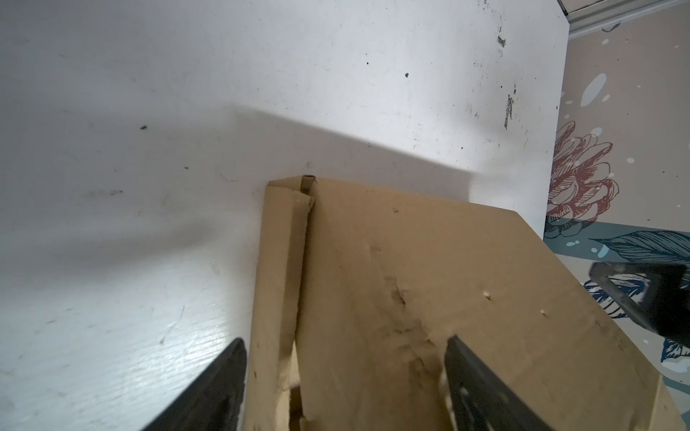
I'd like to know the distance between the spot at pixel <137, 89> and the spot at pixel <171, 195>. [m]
Roughly 0.048 meters.

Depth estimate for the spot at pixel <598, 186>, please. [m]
Roughly 0.549 meters.

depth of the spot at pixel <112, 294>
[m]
Roughly 0.115 meters.

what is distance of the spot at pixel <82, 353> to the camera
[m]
Roughly 0.111 meters.

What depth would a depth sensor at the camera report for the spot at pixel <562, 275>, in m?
Roughly 0.217 meters.

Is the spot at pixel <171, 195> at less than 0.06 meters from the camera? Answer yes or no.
No.

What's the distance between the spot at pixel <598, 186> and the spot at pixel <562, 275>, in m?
Roughly 0.516 meters.

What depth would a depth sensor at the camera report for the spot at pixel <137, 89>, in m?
Roughly 0.112 meters.

